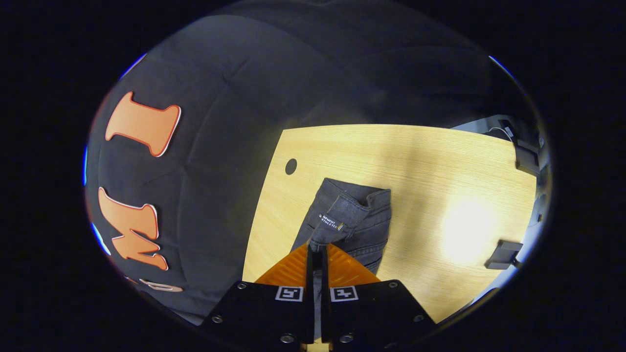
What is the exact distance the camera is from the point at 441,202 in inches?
7.78

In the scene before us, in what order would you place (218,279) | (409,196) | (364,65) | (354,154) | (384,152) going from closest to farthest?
1. (409,196)
2. (384,152)
3. (354,154)
4. (364,65)
5. (218,279)

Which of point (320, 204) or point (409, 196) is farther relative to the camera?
point (320, 204)

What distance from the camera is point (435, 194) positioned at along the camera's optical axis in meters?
0.209

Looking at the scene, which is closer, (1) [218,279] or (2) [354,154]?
(2) [354,154]

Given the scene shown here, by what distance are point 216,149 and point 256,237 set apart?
0.418 m

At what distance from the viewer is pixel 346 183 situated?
1.155 feet

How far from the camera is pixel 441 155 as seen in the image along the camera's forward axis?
0.696ft

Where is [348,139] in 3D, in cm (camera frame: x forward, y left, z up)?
(38.8, -9.2, 12.0)

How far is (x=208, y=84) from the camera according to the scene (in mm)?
323

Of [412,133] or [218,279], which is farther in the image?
[218,279]

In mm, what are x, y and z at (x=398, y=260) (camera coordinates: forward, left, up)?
(223, -158, -168)

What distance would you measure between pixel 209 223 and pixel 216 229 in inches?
1.79

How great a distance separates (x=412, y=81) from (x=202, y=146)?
90.1 cm

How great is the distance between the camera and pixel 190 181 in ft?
1.295

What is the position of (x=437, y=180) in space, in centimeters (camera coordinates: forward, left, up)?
(21.1, -21.7, 0.0)

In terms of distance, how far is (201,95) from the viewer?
1.072 ft

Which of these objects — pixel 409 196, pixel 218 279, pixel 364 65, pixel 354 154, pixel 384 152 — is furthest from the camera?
pixel 218 279

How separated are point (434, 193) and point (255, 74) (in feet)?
2.135

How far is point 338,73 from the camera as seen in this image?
1.719 ft

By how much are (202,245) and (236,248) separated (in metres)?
0.168

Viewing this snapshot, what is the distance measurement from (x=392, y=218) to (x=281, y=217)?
0.346 m

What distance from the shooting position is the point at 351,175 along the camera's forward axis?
352mm
